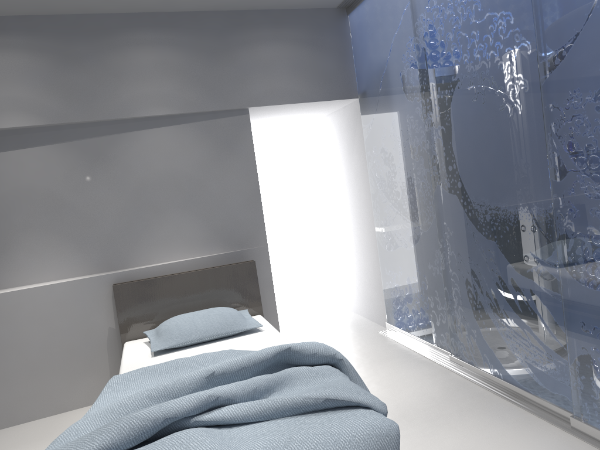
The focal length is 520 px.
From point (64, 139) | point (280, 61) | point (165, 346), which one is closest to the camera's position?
point (165, 346)

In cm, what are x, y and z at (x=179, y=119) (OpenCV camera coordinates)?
(-92, -81, 396)

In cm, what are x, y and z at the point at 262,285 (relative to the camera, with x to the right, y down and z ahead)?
(-30, 48, 417)

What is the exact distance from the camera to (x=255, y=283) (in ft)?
12.9

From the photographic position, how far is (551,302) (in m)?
2.52

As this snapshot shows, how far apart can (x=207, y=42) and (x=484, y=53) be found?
2.15 m

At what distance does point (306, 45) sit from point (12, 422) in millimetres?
3486

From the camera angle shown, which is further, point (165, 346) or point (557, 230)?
point (165, 346)

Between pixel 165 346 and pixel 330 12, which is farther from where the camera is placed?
pixel 330 12

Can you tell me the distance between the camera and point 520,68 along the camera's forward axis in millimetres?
2488

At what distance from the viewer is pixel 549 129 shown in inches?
91.9

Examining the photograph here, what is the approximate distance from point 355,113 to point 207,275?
1.90 m

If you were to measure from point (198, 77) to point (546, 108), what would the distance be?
2.55 metres

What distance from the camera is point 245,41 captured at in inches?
159

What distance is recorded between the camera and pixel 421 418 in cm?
281

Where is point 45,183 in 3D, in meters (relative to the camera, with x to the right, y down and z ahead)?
(-1.82, -0.30, 3.71)

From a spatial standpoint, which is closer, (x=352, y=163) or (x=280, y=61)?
(x=280, y=61)

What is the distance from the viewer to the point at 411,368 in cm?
355

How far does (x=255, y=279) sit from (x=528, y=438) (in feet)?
6.98

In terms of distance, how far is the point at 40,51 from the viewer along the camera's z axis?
3605 millimetres

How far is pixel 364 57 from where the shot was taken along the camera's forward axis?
4120mm

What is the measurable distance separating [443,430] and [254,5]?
322cm

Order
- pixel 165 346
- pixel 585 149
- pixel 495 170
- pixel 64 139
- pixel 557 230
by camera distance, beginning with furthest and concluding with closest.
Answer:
pixel 64 139, pixel 165 346, pixel 495 170, pixel 557 230, pixel 585 149
